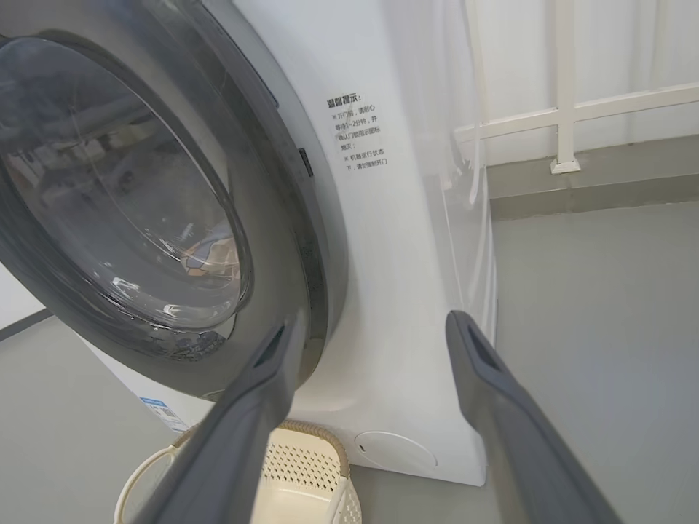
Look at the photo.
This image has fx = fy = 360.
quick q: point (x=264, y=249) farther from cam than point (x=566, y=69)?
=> No
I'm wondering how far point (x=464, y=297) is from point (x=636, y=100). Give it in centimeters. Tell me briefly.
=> About 78.7 cm apart.
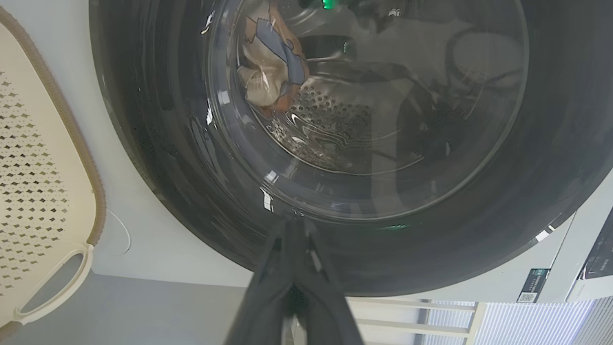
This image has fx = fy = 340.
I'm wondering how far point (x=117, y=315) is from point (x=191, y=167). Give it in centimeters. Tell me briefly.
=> About 42.6 cm apart.
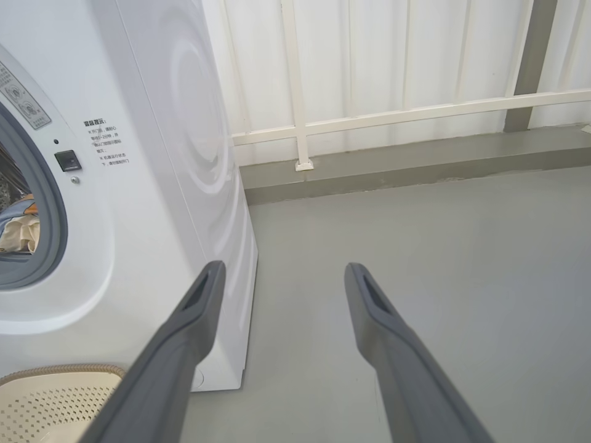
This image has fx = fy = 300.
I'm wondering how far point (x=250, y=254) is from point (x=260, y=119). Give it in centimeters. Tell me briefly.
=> About 53.7 cm apart.
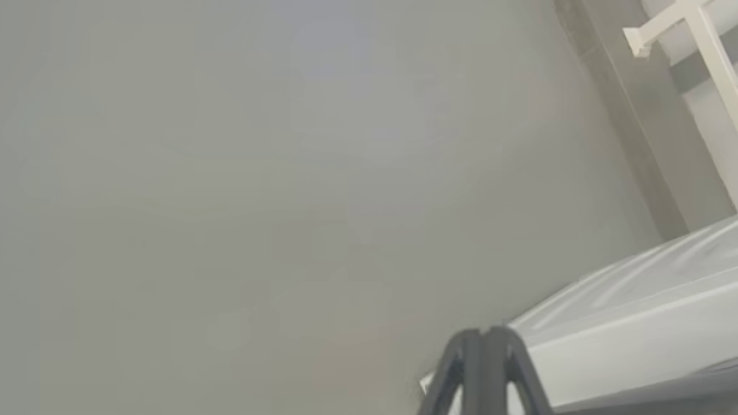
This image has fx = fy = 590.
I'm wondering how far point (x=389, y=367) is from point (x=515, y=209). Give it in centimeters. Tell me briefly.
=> About 31.7 cm apart.
